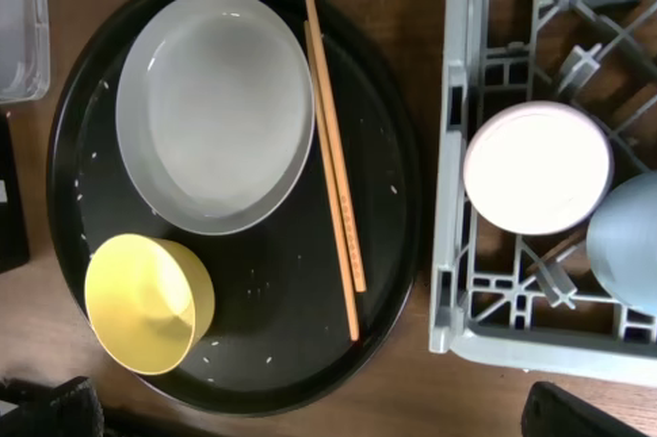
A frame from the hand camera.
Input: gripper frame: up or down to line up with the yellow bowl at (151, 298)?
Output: down
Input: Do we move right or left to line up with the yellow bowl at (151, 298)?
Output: left
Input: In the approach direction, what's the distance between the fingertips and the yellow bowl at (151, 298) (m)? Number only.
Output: 0.283
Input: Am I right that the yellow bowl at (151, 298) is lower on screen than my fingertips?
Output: no
